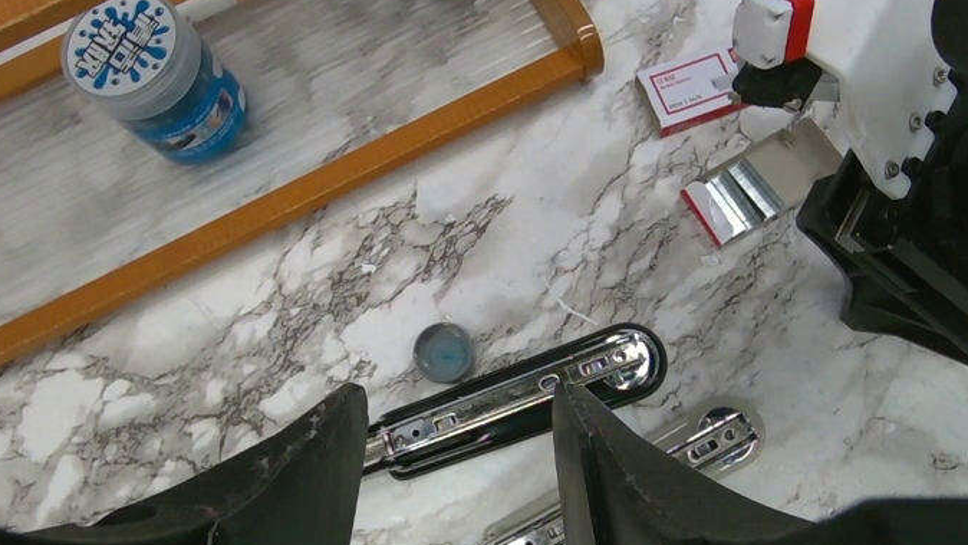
Input: Give me the direct distance from the small round blue-grey cap located at [445, 350] to the blue jar located at [157, 75]. [cm] No need to be exact. Leave out the unit.
Output: 20
Input: Tell me if the small round blue-grey cap would slide into a 6 centimetres opening without touching the sides. (yes/no)
Output: yes
Input: Pick the nearer of the blue jar and the small red-and-white box.
Output: blue jar
Input: What's the depth of the stapler in this frame, in cm? No need to be exact. Leave out the unit.
Output: 31
